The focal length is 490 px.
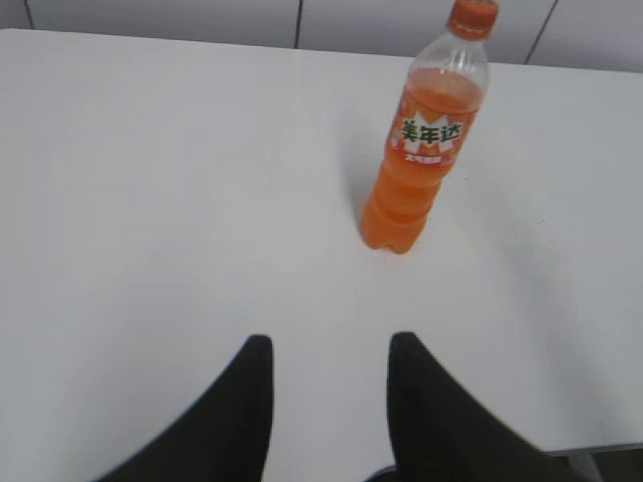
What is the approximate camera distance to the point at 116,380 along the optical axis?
1.134ft

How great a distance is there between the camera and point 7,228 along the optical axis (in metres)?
0.420

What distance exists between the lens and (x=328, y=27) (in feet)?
2.419

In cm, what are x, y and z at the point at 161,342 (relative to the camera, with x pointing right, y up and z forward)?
(-11.9, -8.8, 36.7)

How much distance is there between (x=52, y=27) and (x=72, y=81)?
20.0cm

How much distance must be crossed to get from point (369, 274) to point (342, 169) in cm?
13.8

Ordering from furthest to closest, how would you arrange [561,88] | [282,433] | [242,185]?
[561,88] → [242,185] → [282,433]

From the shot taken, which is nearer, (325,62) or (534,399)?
(534,399)

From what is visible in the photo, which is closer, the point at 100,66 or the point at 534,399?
the point at 534,399

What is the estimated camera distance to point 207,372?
356 mm

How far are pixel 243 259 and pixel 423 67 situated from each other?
0.213 metres

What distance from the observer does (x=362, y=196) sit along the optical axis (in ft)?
1.636

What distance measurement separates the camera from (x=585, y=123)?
63.6cm

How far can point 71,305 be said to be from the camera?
1.245 ft

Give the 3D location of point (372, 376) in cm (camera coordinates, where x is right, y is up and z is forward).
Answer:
(3.8, -11.3, 36.9)

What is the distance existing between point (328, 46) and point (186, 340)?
0.539 meters

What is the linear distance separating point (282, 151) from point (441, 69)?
0.227 meters

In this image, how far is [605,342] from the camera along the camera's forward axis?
1.364 ft

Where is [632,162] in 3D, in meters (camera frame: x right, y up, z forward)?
(0.368, 0.074, 0.591)

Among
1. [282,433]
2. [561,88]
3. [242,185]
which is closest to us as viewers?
[282,433]

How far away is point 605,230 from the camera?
50.7 cm

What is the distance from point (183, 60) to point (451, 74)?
15.87 inches

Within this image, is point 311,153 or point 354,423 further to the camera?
point 311,153
